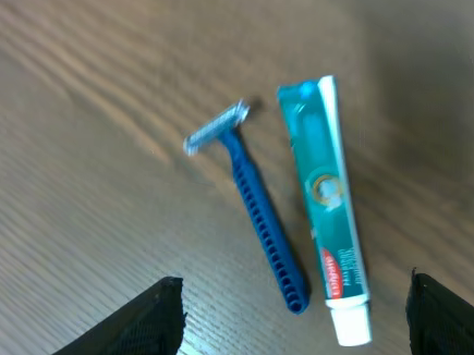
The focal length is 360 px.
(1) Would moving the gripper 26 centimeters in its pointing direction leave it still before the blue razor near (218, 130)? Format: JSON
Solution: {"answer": false}
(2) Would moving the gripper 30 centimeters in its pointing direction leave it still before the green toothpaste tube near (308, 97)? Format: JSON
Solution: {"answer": false}
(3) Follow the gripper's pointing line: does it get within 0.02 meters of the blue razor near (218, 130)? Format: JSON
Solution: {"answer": false}
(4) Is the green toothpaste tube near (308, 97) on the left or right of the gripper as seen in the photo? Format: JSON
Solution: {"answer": "right"}
